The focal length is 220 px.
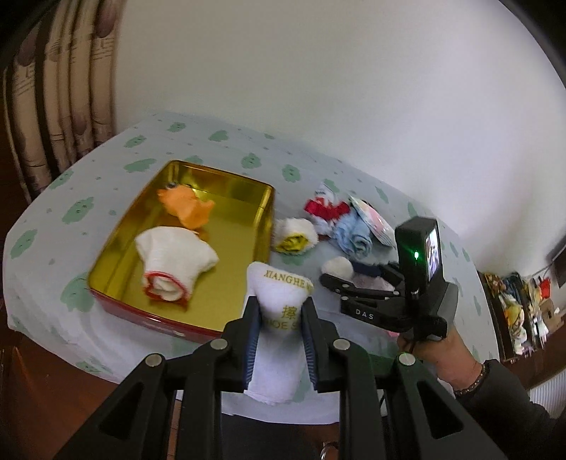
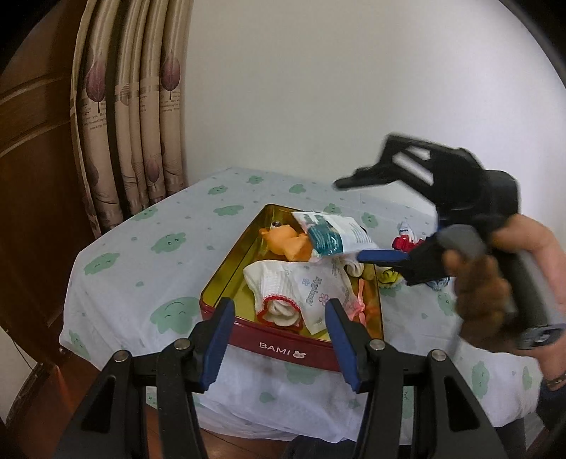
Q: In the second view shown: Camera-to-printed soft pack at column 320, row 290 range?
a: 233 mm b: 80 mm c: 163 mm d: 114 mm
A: a: 233 mm
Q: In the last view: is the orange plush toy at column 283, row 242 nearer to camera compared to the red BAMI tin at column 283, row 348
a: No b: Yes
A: a: No
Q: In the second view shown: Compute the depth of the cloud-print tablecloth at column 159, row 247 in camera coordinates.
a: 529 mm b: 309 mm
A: b: 309 mm
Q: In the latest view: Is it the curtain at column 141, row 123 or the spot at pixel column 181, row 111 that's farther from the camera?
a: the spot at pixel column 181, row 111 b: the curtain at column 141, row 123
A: a: the spot at pixel column 181, row 111
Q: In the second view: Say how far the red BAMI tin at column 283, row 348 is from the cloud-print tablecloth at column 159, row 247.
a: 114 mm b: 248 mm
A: b: 248 mm
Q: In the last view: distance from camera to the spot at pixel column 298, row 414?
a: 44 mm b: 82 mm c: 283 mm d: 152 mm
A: d: 152 mm
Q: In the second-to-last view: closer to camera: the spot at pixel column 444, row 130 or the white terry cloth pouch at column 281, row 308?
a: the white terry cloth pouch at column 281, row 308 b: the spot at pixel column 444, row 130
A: a: the white terry cloth pouch at column 281, row 308
